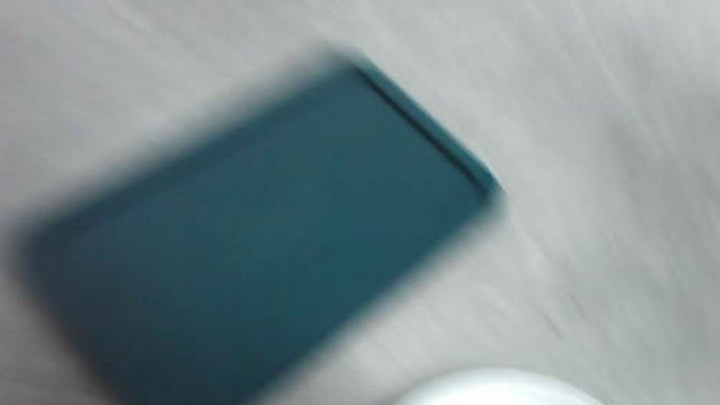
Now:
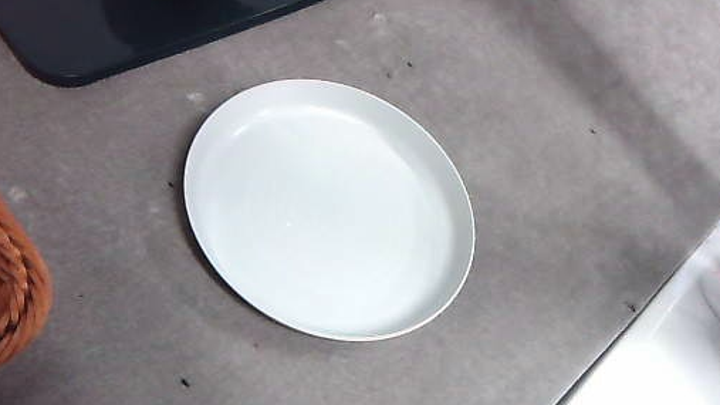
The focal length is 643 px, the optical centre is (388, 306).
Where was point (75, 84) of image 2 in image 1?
out of view
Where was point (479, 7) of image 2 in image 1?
[650, 203]
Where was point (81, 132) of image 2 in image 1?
out of view
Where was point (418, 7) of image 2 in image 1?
[576, 224]
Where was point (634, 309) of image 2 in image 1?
out of view
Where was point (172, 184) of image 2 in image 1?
out of view
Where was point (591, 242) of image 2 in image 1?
out of view
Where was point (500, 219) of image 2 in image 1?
out of view
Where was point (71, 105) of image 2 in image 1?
out of view
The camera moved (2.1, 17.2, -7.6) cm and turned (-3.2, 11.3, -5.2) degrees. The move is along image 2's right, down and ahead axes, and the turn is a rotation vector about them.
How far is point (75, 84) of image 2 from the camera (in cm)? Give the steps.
In image 1: out of view, so can't triangulate
Estimated depth: about 38.7 cm
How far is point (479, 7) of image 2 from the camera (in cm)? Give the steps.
In image 1: (650, 203)
Lens distortion: small
Without the rotation = (650, 203) rotated by (3.2, -11.3, 5.2) degrees = (523, 190)
Shift in y = 190 - 7 = 183 px
Pixels from centre = 190 - 306 = -116 px
Depth = (focal length * move down - pixels from centre * move ahead) / shift = (643 * 17.2 - (-116) * (-7.6)) / 183 = (11059.6 - 881.6) / 183 = 10178 / 183 = 55.6 cm
